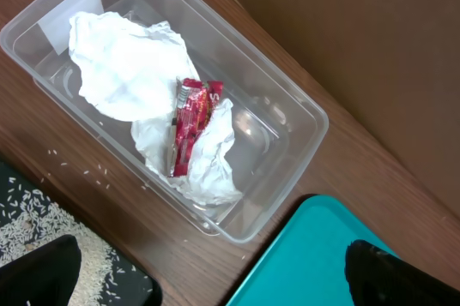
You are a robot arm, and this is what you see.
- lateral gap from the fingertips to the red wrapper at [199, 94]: Left by 2.0 cm
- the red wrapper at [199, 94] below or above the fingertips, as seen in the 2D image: Above
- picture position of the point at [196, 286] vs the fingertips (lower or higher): Lower
